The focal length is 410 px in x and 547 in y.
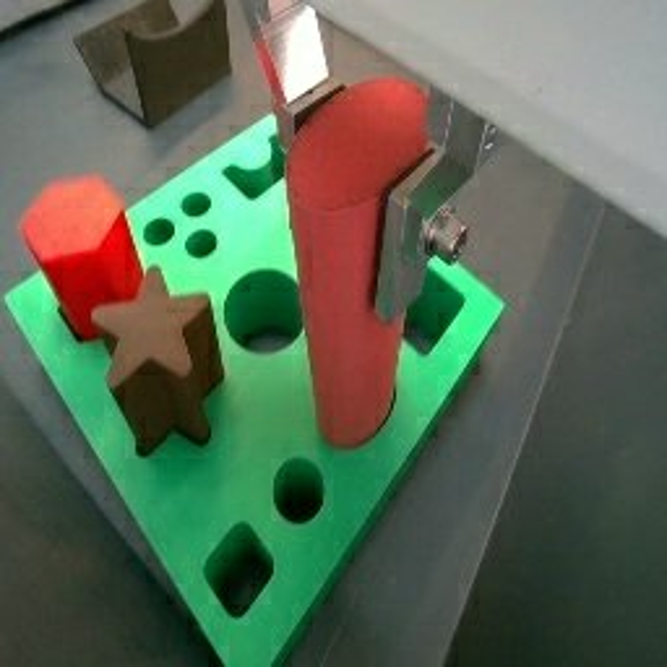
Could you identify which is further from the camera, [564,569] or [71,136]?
[71,136]

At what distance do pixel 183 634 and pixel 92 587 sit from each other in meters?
0.049

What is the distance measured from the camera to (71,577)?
0.665 feet

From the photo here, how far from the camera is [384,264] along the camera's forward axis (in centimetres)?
13.2

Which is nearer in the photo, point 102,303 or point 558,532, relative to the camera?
point 558,532

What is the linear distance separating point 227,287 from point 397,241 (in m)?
0.167

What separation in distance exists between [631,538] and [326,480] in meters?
0.133

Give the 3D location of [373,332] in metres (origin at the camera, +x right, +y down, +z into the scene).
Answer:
(0.019, -0.001, 0.159)

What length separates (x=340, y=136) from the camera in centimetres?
12.6

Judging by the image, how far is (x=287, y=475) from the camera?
0.737ft

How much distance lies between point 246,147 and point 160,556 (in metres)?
0.241

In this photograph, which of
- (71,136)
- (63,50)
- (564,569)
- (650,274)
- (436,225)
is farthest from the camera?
(63,50)

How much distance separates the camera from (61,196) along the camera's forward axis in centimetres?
22.2

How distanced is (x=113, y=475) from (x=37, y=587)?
0.155 ft

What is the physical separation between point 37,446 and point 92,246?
4.44 inches

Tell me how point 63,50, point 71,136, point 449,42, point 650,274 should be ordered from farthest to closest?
point 63,50 > point 71,136 > point 650,274 > point 449,42

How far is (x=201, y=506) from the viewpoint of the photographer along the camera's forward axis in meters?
0.203

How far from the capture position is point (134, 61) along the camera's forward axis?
0.373 metres

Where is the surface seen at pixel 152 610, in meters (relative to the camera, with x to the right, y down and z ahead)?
(-0.091, 0.108, 0.212)

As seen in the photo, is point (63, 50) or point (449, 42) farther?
point (63, 50)

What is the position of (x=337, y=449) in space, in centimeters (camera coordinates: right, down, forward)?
(0.6, 4.6, 22.1)

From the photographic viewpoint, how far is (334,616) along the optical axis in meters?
0.228

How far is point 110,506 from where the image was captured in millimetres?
243
